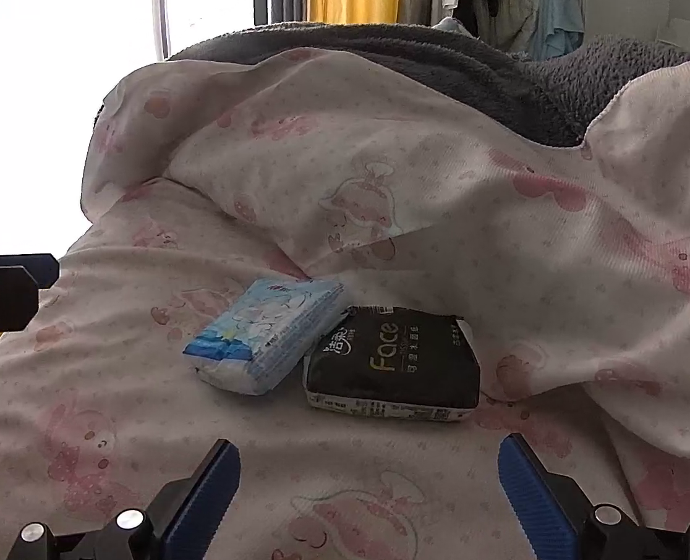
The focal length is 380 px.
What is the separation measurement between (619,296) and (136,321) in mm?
248

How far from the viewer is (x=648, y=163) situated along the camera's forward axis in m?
0.134

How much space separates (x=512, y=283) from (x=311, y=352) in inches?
3.87

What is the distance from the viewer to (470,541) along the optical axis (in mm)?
108

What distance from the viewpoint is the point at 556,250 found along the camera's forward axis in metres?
0.149

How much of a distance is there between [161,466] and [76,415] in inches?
2.38

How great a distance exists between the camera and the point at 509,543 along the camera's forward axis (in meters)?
0.105

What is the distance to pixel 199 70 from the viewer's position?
0.952ft

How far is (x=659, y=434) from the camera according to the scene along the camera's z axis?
0.304ft

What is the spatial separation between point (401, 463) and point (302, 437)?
41 millimetres

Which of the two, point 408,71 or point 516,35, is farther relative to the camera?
point 516,35

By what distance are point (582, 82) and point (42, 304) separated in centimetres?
39.5

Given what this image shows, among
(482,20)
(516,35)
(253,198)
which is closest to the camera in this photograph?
(253,198)

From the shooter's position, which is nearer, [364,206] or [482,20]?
[364,206]

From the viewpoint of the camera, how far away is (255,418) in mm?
150

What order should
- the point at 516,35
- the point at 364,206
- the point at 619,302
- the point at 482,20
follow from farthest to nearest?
the point at 516,35 > the point at 482,20 > the point at 364,206 > the point at 619,302

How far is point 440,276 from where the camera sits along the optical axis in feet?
0.617

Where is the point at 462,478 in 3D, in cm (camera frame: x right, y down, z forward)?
(4.6, 7.6, 12.8)

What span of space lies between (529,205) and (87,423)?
23.4 cm

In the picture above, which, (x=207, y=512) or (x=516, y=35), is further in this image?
(x=516, y=35)

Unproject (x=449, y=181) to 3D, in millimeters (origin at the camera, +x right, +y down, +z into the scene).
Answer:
(52, -51, 185)

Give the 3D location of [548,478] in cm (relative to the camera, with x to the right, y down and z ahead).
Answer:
(5.2, 4.9, 7.7)

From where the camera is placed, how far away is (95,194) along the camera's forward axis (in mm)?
378
